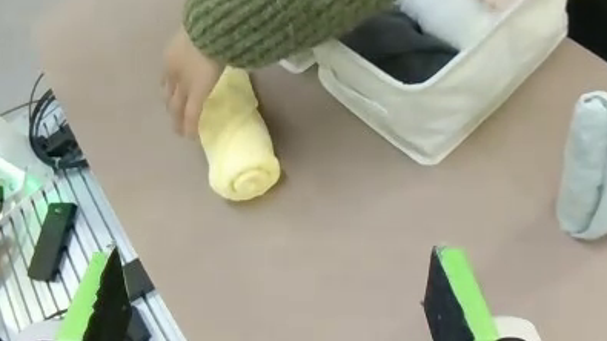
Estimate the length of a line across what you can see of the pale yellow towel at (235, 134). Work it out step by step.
True span ≈ 7.8 cm
Endpoints: (203, 145), (264, 125)
Span in pixels = √((264 - 203)² + (145 - 125)²) = 64 px
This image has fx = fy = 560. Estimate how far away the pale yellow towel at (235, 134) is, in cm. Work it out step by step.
Depth = focal length × true span / span in pixels = 560 × 7.8 / 64 = 68.2 cm
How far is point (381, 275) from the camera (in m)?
0.566
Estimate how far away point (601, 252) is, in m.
0.486
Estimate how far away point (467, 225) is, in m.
0.563
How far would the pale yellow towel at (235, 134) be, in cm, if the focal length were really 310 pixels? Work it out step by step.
Depth = focal length × true span / span in pixels = 310 × 7.8 / 64 = 37.8 cm
